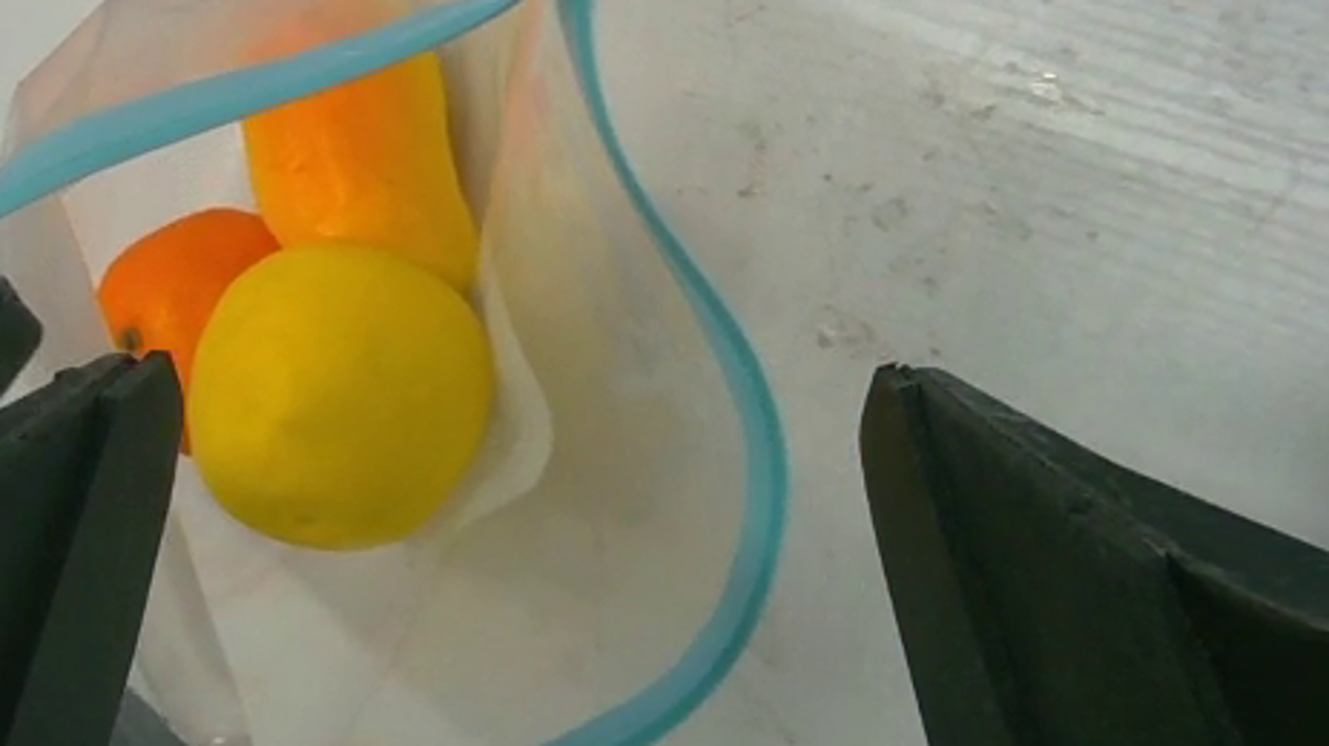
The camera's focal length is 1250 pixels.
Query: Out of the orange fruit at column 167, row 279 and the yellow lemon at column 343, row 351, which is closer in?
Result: yellow lemon
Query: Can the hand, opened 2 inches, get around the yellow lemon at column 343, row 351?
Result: No
